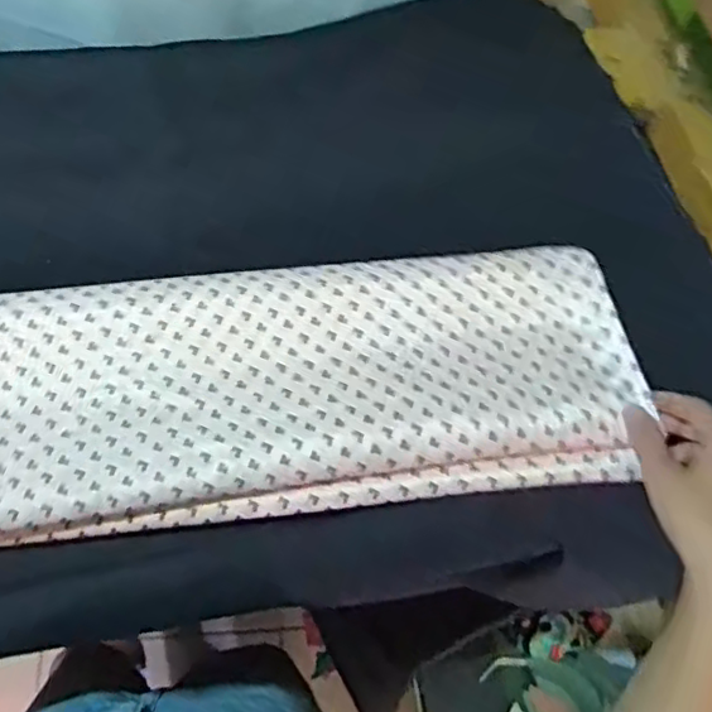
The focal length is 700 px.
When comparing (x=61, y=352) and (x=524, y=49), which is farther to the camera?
(x=524, y=49)

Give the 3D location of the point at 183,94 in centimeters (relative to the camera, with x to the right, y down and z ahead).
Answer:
(-15.0, -22.9, 57.3)

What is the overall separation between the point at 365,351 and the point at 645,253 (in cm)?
26.5

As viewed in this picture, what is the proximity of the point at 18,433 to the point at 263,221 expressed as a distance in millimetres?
286

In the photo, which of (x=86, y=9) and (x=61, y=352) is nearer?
(x=61, y=352)

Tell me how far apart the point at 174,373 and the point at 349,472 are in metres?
0.131

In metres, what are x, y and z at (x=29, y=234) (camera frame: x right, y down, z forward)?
(-0.276, -0.103, 0.553)

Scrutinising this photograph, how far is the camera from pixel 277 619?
1246 millimetres

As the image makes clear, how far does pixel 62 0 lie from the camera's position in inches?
28.72

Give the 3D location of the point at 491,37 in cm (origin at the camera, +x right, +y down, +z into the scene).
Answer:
(11.8, -28.3, 60.8)

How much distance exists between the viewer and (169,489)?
43.1 centimetres

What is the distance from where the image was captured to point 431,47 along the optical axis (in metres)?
0.598

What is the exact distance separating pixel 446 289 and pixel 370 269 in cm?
5.7

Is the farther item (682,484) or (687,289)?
(687,289)

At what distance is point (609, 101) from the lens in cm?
61.9

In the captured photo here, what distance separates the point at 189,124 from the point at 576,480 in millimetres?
405

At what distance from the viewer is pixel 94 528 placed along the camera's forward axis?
0.436 metres

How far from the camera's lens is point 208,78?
1.880 feet

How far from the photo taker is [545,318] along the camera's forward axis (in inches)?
21.18

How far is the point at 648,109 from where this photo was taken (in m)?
0.663

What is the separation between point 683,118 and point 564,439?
348 mm

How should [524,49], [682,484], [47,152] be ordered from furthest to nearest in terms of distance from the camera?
[524,49], [47,152], [682,484]

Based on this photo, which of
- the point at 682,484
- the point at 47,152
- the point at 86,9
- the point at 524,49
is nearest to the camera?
the point at 682,484
